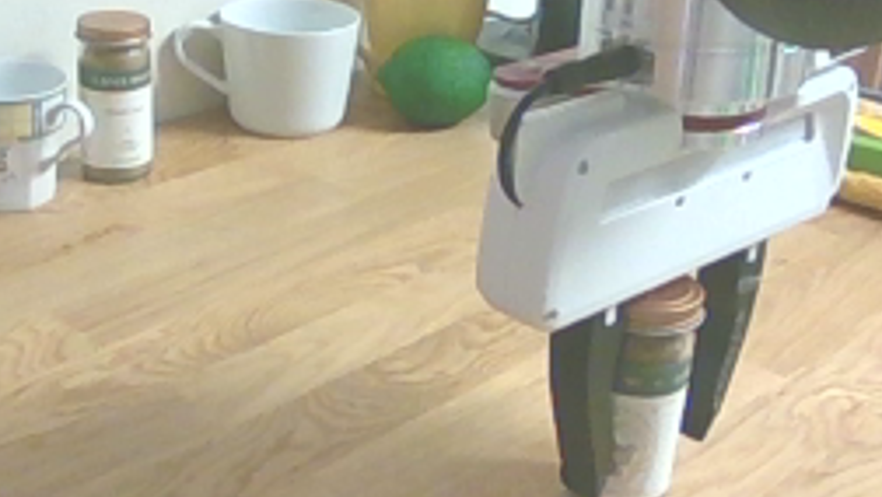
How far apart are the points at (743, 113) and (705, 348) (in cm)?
13.9
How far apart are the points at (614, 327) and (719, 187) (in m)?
0.07
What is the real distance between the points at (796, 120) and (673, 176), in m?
0.08
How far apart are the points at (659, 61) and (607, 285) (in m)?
0.09
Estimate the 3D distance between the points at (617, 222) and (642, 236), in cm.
1.8
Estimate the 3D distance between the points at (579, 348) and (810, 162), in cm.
13.8
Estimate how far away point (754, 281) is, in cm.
59.7
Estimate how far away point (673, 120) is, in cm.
50.7
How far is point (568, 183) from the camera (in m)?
0.48
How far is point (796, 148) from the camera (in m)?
0.57
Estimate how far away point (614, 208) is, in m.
0.50
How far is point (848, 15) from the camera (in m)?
0.37
